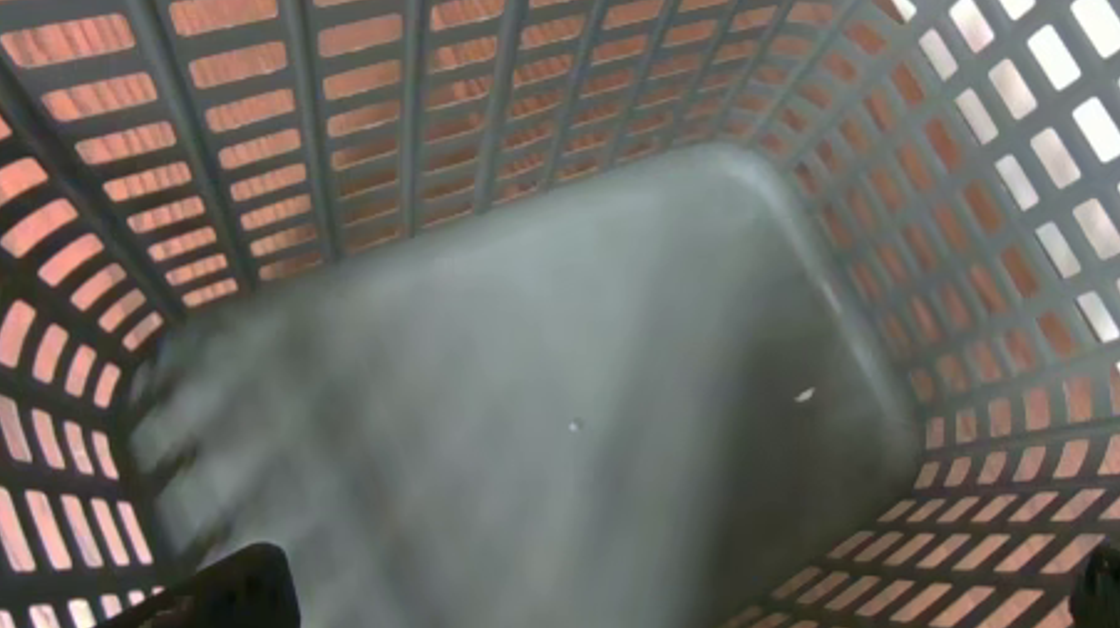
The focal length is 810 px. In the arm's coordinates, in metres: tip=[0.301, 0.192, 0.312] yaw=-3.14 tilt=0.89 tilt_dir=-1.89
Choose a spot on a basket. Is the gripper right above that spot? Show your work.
Basket: at (1071, 234)
Spot straight below the gripper: (426, 612)
Gap right in the image ≈ 0.232 m
Gap up in the image ≈ 0.153 m
Image right, in the arm's axes = (cos(yaw), sin(yaw)) = (cos(-3.14), sin(-3.14)) = (-1.000, -0.002)
Image up, in the arm's axes = (-sin(yaw), cos(yaw)) = (0.002, -1.000)
Move = gap right × image right + gap up × image up = 0.232 × (-1.000, -0.002) + 0.153 × (0.002, -1.000) = (-0.232, -0.153) m
Goal = tip + move = (0.301, 0.192) + (-0.232, -0.153) = (0.069, 0.039) m
Distance to move = √((-0.232)² + (-0.153)²) = 0.278 m
Lined up (within 0.02 m)? 0.278 ≥ 0.02, so no
